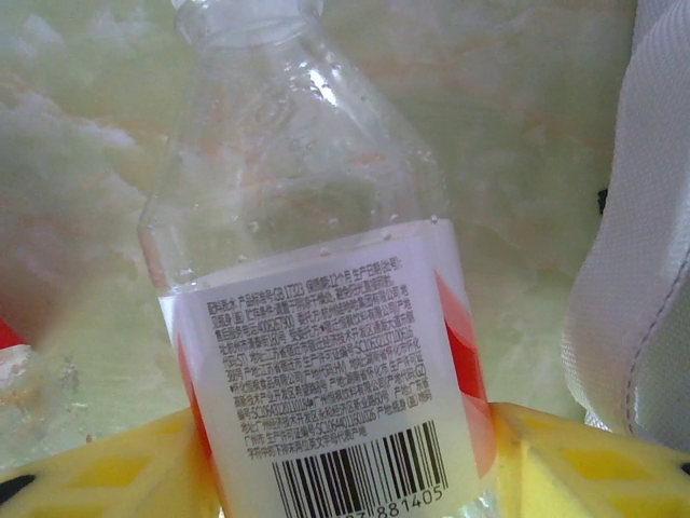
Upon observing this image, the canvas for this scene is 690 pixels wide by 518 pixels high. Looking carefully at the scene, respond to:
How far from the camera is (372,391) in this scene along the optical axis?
0.231 ft

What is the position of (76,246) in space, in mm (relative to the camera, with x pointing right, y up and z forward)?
(-83, 4, 127)

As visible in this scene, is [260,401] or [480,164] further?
[480,164]

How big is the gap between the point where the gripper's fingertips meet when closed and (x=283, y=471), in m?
0.026

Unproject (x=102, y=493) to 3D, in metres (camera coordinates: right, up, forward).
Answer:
(-0.035, -0.034, 0.060)

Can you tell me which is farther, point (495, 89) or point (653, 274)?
point (495, 89)

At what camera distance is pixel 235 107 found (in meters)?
0.125

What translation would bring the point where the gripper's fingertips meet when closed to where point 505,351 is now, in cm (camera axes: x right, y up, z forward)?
(4.8, 0.7, 4.1)

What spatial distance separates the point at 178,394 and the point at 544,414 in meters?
0.106

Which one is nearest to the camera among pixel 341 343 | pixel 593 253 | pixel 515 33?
pixel 341 343

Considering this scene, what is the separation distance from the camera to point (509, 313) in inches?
5.22

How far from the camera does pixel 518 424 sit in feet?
0.254

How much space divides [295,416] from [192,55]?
0.107 metres

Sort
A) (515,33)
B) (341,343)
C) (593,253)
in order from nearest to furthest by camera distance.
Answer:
(341,343) → (593,253) → (515,33)

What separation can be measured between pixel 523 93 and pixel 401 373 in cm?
9.8

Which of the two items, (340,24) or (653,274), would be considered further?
(340,24)

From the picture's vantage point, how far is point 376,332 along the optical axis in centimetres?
7.0

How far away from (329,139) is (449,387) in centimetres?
8.3

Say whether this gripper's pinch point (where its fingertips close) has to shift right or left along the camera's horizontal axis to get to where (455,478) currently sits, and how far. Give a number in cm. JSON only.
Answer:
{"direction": "right", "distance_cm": 1.7}

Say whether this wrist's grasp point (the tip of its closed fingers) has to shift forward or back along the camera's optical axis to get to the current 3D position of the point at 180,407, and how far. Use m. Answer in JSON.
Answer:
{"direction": "forward", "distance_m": 0.040}

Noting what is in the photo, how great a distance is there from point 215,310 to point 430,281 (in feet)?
0.122

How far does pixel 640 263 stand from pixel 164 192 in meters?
0.123

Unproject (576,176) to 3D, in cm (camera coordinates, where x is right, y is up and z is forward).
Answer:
(7.0, 2.6, 12.9)

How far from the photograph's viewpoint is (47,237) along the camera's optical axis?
0.416 ft

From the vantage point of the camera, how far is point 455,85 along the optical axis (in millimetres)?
125

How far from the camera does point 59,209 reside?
126mm

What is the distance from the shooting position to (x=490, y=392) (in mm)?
135
